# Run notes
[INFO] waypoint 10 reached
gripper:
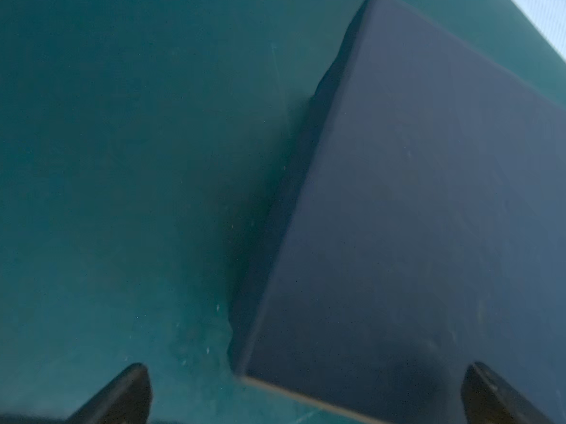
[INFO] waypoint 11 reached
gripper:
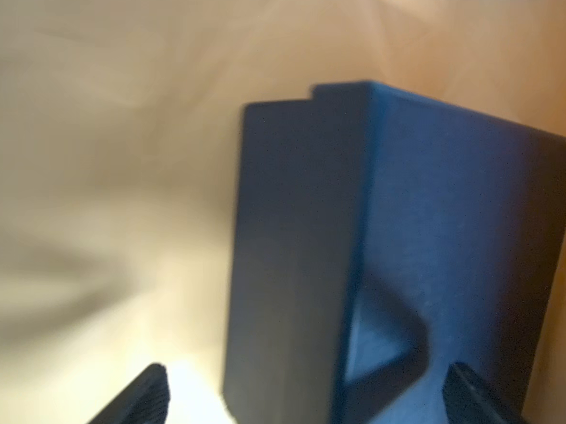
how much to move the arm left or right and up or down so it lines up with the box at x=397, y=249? right: 2.3cm; up: 4.2cm
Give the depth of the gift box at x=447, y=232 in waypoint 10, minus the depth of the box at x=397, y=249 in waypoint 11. 2.6cm
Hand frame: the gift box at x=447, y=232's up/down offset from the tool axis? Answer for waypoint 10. up: 3.2cm
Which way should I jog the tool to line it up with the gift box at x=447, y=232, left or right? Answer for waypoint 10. right
